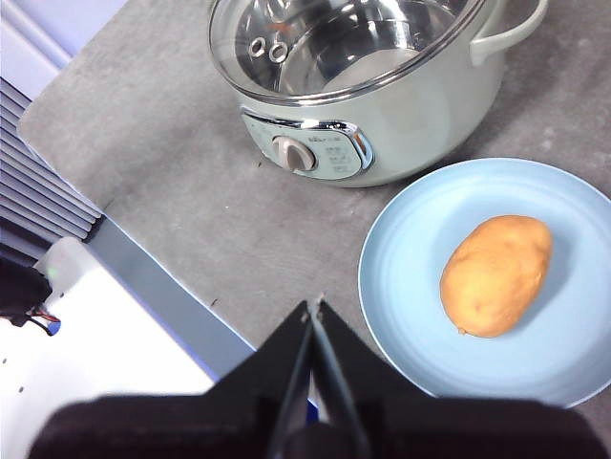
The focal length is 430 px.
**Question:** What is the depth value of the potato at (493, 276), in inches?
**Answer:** 11.2 inches

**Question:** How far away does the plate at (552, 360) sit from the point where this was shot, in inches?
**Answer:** 11.9 inches

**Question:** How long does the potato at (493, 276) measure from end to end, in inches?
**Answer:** 3.6 inches

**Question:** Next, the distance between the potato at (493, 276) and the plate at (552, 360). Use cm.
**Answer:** 7.9 centimeters

